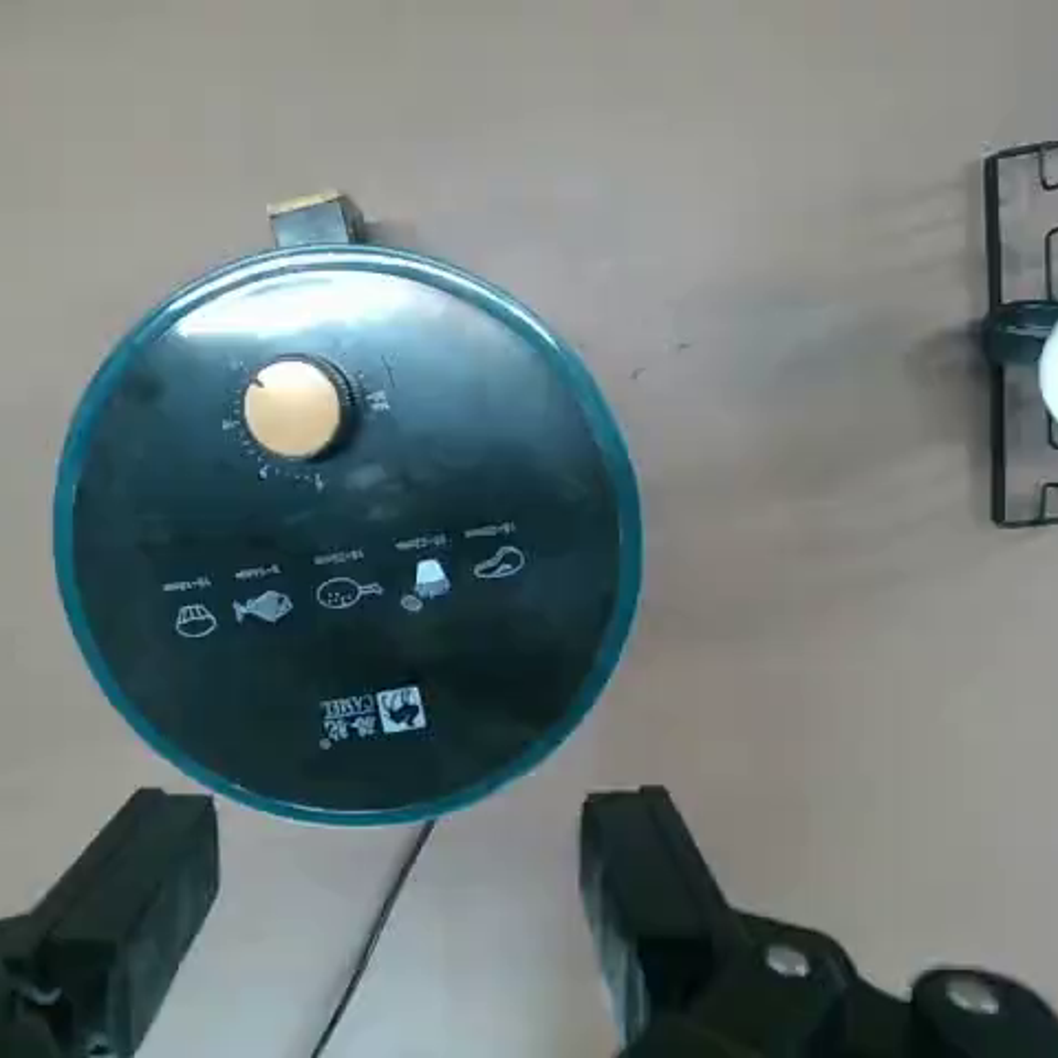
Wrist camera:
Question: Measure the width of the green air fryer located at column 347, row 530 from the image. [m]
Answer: Just about 0.209 m.

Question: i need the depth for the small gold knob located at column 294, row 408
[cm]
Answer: The small gold knob located at column 294, row 408 sits about 27.1 cm away.

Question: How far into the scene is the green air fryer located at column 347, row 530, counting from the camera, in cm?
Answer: Depth: 29.7 cm.

